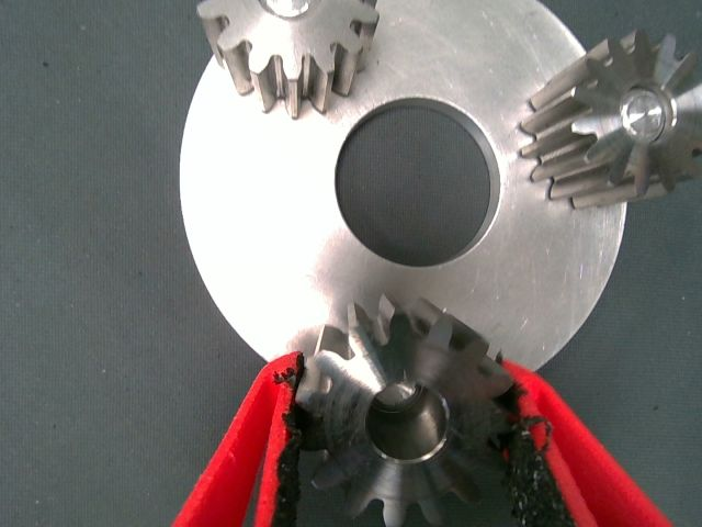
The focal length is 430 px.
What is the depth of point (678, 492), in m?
0.15
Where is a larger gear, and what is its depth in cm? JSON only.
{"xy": [398, 392], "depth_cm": 8.5}
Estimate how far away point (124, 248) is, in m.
0.12
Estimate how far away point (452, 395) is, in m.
0.08
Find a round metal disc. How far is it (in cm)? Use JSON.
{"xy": [281, 260], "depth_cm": 12.6}
